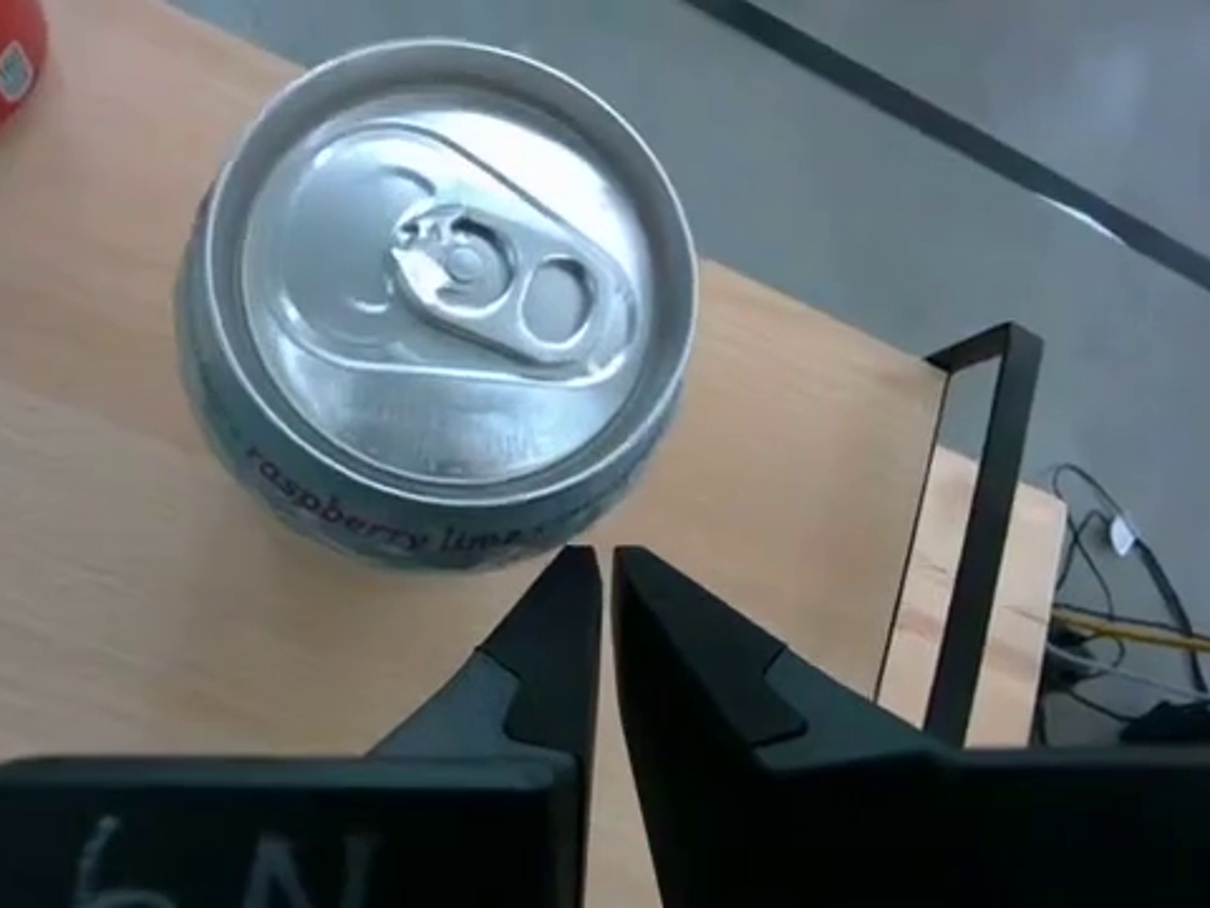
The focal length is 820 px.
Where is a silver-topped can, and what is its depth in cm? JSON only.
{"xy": [437, 288], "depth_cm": 10.4}
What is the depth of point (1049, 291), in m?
1.573
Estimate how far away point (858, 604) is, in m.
0.232
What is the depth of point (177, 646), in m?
0.187
